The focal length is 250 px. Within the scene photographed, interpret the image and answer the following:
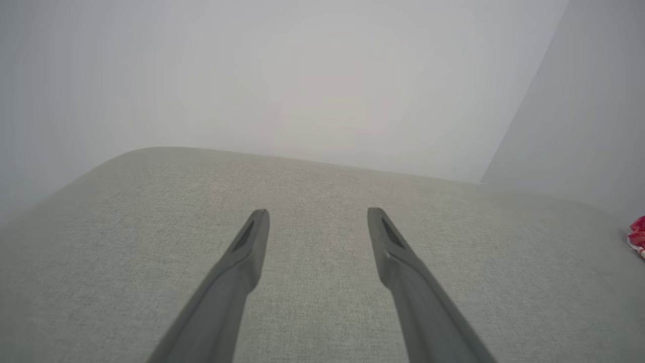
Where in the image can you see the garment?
(638, 237)

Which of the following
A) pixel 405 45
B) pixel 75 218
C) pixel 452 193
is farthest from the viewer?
pixel 405 45

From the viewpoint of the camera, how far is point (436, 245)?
0.30 m

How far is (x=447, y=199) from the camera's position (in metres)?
0.40

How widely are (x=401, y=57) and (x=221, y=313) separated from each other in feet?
2.09

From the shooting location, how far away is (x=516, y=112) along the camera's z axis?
2.124ft

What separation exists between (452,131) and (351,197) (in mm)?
461

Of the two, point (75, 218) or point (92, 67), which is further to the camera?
point (92, 67)

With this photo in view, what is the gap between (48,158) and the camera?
673mm

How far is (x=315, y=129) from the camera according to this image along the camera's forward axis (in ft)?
2.18

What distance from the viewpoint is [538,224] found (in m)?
0.38

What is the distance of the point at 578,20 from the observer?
518 millimetres

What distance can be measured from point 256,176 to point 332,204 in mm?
135

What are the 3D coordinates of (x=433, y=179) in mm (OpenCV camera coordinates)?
(212, 9, 466)

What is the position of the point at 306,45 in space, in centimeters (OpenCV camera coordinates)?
(-3.2, -29.5, 56.4)

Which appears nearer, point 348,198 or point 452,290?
point 452,290

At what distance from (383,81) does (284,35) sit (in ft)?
0.84

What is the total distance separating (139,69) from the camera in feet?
1.93
